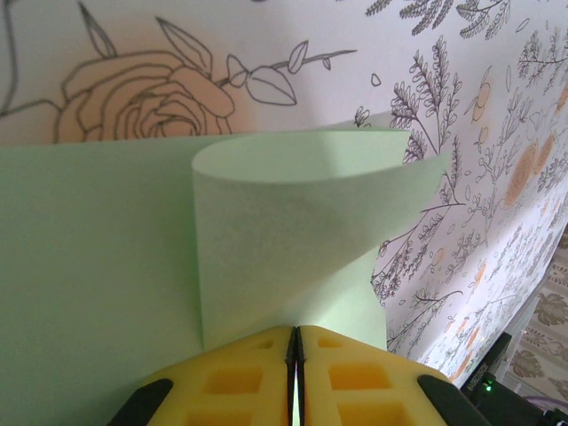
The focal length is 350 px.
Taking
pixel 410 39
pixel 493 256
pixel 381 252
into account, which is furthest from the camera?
pixel 493 256

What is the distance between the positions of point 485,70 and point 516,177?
110 mm

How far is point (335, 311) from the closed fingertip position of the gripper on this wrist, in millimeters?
15

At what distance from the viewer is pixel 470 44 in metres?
0.10

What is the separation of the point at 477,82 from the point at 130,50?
11.5 cm

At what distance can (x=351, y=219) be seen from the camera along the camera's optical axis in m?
0.08

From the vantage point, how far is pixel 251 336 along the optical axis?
8.1 centimetres

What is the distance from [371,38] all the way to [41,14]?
60 mm

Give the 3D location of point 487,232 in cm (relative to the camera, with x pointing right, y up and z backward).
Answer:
(11.7, -1.1, -20.0)

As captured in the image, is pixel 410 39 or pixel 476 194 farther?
pixel 476 194

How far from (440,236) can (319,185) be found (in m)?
0.10

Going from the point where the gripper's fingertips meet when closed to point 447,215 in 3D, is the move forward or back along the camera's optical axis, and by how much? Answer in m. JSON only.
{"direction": "forward", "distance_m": 0.050}

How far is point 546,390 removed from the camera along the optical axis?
0.65 metres

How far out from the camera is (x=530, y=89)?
0.517 ft

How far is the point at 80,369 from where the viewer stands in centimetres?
5.6

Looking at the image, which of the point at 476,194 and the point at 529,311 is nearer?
the point at 476,194

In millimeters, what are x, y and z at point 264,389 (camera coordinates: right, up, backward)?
(-4, -31, -60)

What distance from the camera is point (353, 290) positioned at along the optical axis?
0.10 m

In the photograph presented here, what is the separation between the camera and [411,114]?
0.10m

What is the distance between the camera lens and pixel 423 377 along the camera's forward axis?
6.3cm

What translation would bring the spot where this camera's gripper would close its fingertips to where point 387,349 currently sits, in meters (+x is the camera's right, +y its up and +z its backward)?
(0.043, -0.027, -0.061)

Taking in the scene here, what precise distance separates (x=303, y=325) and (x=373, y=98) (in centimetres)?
5.9

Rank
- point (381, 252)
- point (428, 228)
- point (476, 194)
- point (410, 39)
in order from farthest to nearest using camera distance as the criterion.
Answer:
point (476, 194) > point (428, 228) > point (381, 252) > point (410, 39)

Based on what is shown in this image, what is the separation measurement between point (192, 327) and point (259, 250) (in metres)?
0.02

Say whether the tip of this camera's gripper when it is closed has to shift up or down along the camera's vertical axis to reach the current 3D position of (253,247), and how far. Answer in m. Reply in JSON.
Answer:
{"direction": "up", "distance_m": 0.028}

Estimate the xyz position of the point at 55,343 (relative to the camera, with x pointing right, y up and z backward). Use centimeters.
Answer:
(-3.5, -2.0, -5.1)
